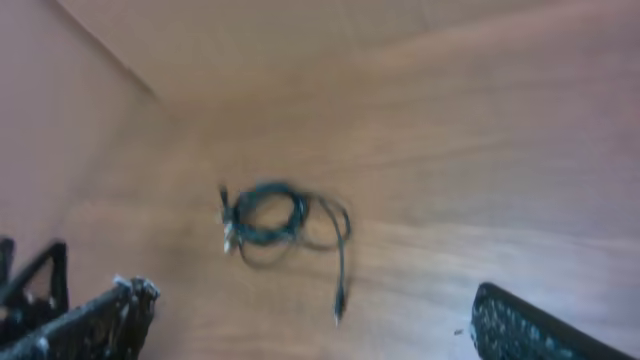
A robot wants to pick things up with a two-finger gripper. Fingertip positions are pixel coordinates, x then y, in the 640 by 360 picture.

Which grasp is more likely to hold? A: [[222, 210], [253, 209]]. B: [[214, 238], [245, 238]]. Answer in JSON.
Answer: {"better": "A", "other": "slips"}

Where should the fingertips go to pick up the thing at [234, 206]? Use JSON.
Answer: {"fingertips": [[265, 204], [272, 177]]}

